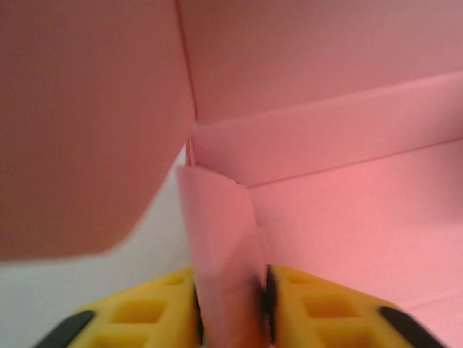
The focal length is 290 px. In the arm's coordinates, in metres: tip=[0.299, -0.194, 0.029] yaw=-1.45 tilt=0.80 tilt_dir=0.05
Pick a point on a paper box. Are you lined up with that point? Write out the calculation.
Paper box: pixel (322, 170)
Where the gripper would land if lowered straight down: (236, 279)
Offset right in the image ≈ 0.040 m
Offset up in the image ≈ 0.045 m
Image right, in the arm's axes = (cos(yaw), sin(yaw)) = (cos(-1.45), sin(-1.45)) = (0.121, -0.993)
Image up, in the arm's axes = (-sin(yaw), cos(yaw)) = (0.993, 0.121)
Move = offset right · image right + offset up · image up = 0.040 · (0.121, -0.993) + 0.045 · (0.993, 0.121) = (0.050, -0.034) m
New position = tip + move = (0.299, -0.194) + (0.050, -0.034) = (0.349, -0.228) m
Distance to move = √(0.050² + (-0.034)²) = 0.060 m
Lined up (within 0.02 m)? 0.060 ≥ 0.02, so no
